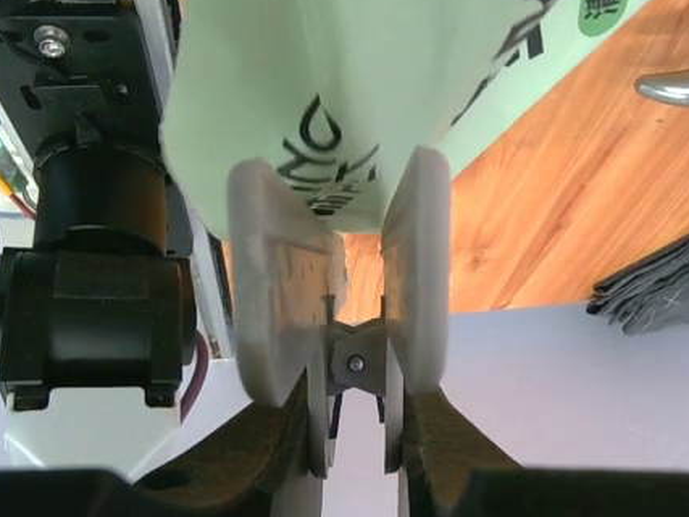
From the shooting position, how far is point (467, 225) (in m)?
0.469

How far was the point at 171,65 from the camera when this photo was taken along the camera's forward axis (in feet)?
1.020

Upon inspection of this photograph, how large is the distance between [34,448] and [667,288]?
1.749 ft

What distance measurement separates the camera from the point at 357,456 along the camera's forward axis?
577 millimetres

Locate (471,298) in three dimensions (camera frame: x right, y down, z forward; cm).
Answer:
(12.0, 3.7, 58.2)

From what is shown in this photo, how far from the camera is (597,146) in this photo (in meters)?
0.400

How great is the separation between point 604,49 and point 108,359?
286 mm

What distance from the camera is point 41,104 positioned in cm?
31.5

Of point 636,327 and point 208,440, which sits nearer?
point 208,440

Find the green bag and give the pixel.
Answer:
(367,29)

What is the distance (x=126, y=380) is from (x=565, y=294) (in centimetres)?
46.0

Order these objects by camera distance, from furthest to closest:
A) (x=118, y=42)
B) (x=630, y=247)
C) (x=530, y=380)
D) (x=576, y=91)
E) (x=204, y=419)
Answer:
1. (x=530, y=380)
2. (x=204, y=419)
3. (x=630, y=247)
4. (x=576, y=91)
5. (x=118, y=42)

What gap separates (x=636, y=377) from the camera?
645mm

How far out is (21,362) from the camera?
0.243 metres

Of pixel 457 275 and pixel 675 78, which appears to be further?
pixel 457 275

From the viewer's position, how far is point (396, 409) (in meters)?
0.105

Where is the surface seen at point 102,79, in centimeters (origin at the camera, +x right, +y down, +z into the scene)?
(-11.3, -8.4, 30.6)

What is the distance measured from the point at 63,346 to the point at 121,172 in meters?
0.106
